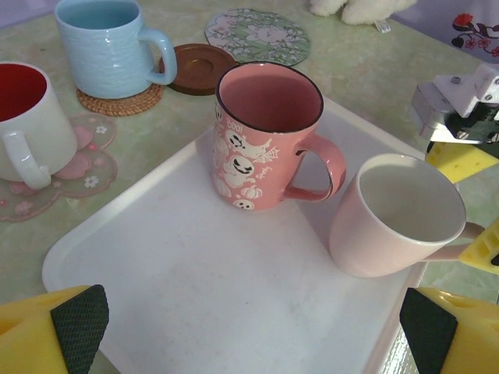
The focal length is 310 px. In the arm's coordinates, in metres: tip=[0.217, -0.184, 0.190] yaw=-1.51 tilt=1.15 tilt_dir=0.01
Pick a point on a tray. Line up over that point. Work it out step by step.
Tray: pixel (219, 288)
Spot straight below the gripper: (228, 357)
Gap right in the picture: about -0.011 m
Gap up in the picture: about 0.054 m
Picture right, in the arm's axes = (cos(yaw), sin(yaw)) = (cos(-1.51), sin(-1.51)) = (0.061, -0.998)
Picture up, in the arm's axes = (-sin(yaw), cos(yaw)) = (0.998, 0.061)
Move = gap right * picture right + gap up * picture up = -0.011 * (0.061, -0.998) + 0.054 * (0.998, 0.061) = (0.053, 0.014) m
Target = tip + move = (0.217, -0.184) + (0.053, 0.014) = (0.270, -0.170) m
Distance to move = sqrt(0.053^2 + 0.014^2) = 0.055 m
Lined up to begin with (within 0.02 m)? 0.055 >= 0.02, so no
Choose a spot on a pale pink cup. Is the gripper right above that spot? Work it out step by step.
Pale pink cup: pixel (401, 210)
Spot straight below the gripper: (228, 357)
Gap right in the picture: about 0.144 m
Gap up in the picture: about 0.113 m
Picture right, in the arm's axes = (cos(yaw), sin(yaw)) = (cos(-1.51), sin(-1.51)) = (0.061, -0.998)
Picture up, in the arm's axes = (-sin(yaw), cos(yaw)) = (0.998, 0.061)
Move = gap right * picture right + gap up * picture up = 0.144 * (0.061, -0.998) + 0.113 * (0.998, 0.061) = (0.122, -0.137) m
Target = tip + move = (0.217, -0.184) + (0.122, -0.137) = (0.339, -0.321) m
Distance to move = sqrt(0.122^2 + (-0.137)^2) = 0.183 m
Lined up (within 0.02 m)? 0.183 >= 0.02, so no
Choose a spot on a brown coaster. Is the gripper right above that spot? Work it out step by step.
Brown coaster: pixel (136, 104)
Spot straight below the gripper: (228, 357)
Gap right in the picture: about -0.133 m
Gap up in the picture: about 0.274 m
Picture right, in the arm's axes = (cos(yaw), sin(yaw)) = (cos(-1.51), sin(-1.51)) = (0.061, -0.998)
Picture up, in the arm's axes = (-sin(yaw), cos(yaw)) = (0.998, 0.061)
Move = gap right * picture right + gap up * picture up = -0.133 * (0.061, -0.998) + 0.274 * (0.998, 0.061) = (0.265, 0.149) m
Target = tip + move = (0.217, -0.184) + (0.265, 0.149) = (0.482, -0.035) m
Distance to move = sqrt(0.265^2 + 0.149^2) = 0.304 m
Lined up (within 0.02 m)? 0.304 >= 0.02, so no
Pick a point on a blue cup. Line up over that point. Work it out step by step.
Blue cup: pixel (104, 34)
Spot straight below the gripper: (228, 357)
Gap right in the picture: about -0.149 m
Gap up in the picture: about 0.280 m
Picture right, in the arm's axes = (cos(yaw), sin(yaw)) = (cos(-1.51), sin(-1.51)) = (0.061, -0.998)
Picture up, in the arm's axes = (-sin(yaw), cos(yaw)) = (0.998, 0.061)
Move = gap right * picture right + gap up * picture up = -0.149 * (0.061, -0.998) + 0.280 * (0.998, 0.061) = (0.270, 0.166) m
Target = tip + move = (0.217, -0.184) + (0.270, 0.166) = (0.487, -0.018) m
Distance to move = sqrt(0.270^2 + 0.166^2) = 0.317 m
Lined up to begin with (within 0.02 m)? 0.317 >= 0.02, so no
